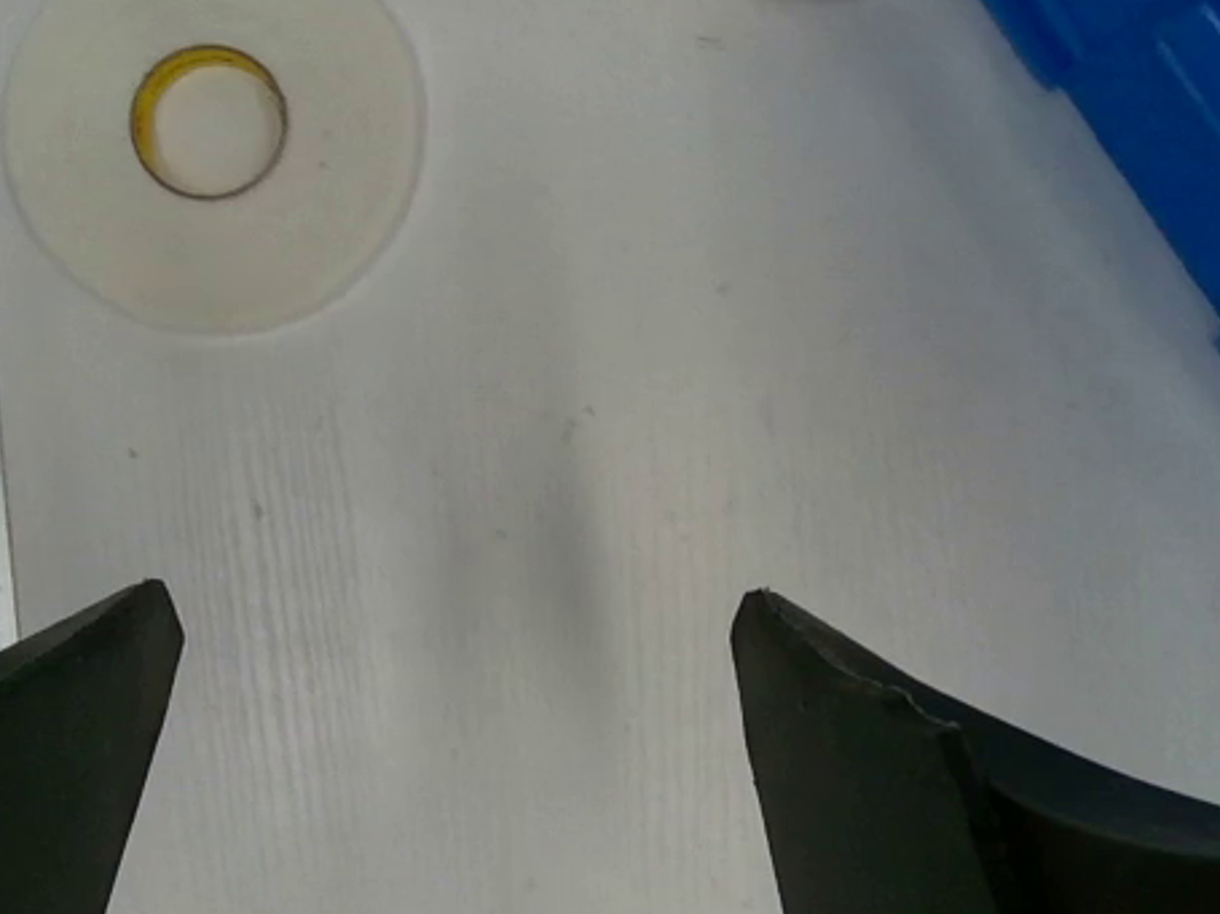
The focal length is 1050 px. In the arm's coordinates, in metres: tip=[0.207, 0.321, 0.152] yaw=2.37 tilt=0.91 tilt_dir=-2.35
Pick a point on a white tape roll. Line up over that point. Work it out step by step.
White tape roll: at (213, 119)
Going straight down, the gripper lands at: (473, 568)
Offset right in the image: about -0.072 m
Offset up in the image: about 0.121 m
Image right, in the arm's axes = (cos(yaw), sin(yaw)) = (cos(2.37), sin(2.37)) = (-0.717, 0.697)
Image up, in the arm's axes = (-sin(yaw), cos(yaw)) = (-0.697, -0.717)
Move = offset right * image right + offset up * image up = -0.072 * (-0.717, 0.697) + 0.121 * (-0.697, -0.717) = (-0.033, -0.137) m
New position = tip + move = (0.207, 0.321) + (-0.033, -0.137) = (0.174, 0.184) m
Distance to move = sqrt((-0.033)^2 + (-0.137)^2) = 0.141 m
Lined up before the move (within 0.02 m)? 0.141 >= 0.02, so no
